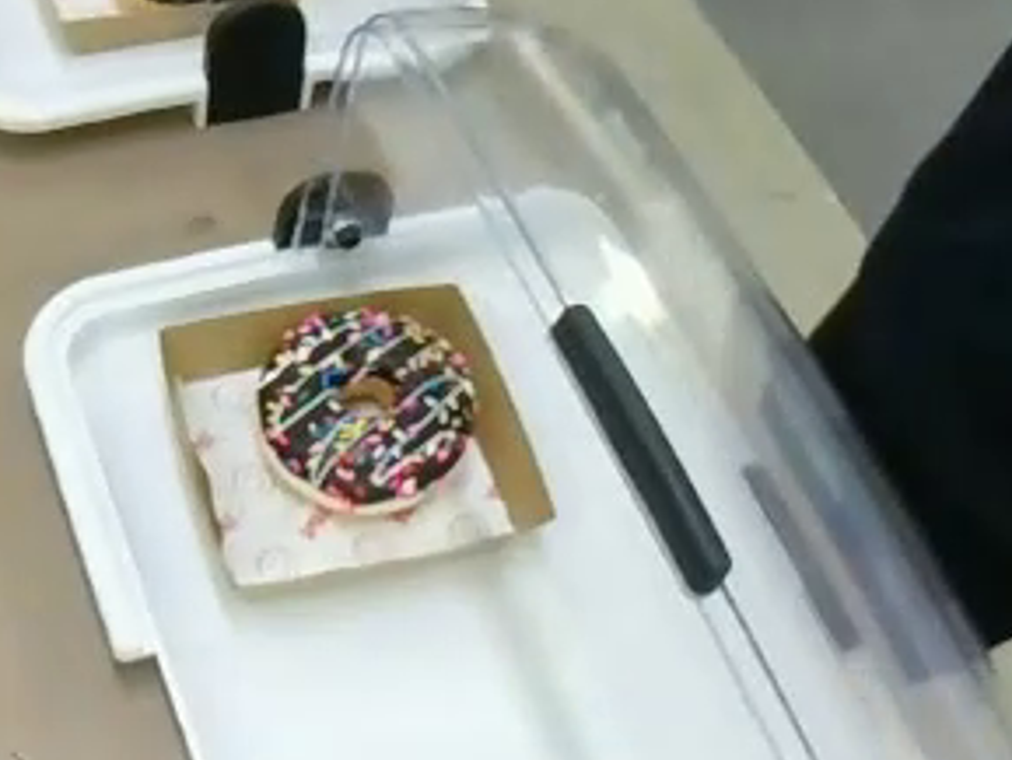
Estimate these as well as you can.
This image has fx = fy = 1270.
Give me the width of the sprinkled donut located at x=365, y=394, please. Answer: The true width of the sprinkled donut located at x=365, y=394 is 3.5 inches.
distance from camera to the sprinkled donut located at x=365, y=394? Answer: From where the picture was taken, the sprinkled donut located at x=365, y=394 is about 21.0 inches away.
